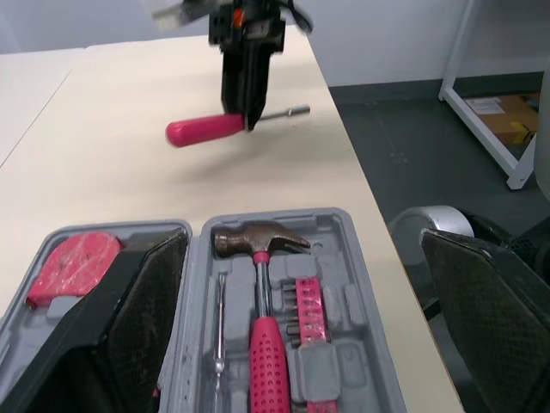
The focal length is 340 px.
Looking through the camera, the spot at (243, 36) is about 26.7 cm away.
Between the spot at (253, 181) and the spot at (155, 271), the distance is 26.5 cm.
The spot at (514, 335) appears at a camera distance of 6.4 cm.
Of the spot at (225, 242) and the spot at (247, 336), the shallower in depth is the spot at (247, 336).
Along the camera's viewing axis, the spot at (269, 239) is 25.7 cm out.
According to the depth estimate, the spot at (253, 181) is 33.7 cm from the camera.
